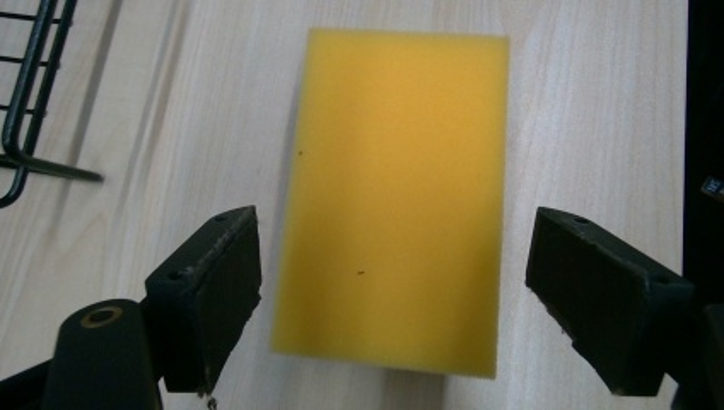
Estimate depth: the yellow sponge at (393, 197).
Somewhere near 11.9 cm.
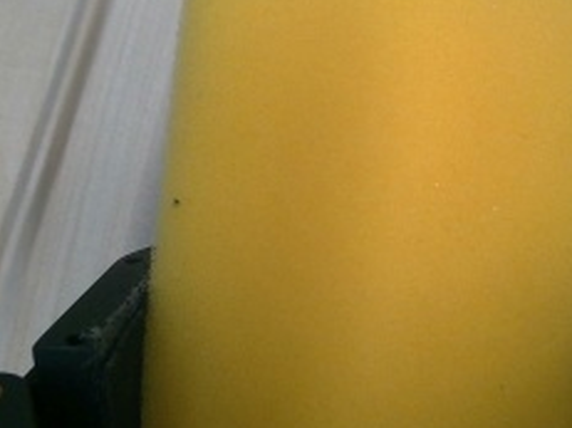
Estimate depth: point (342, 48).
Somewhere near 7.2 cm.
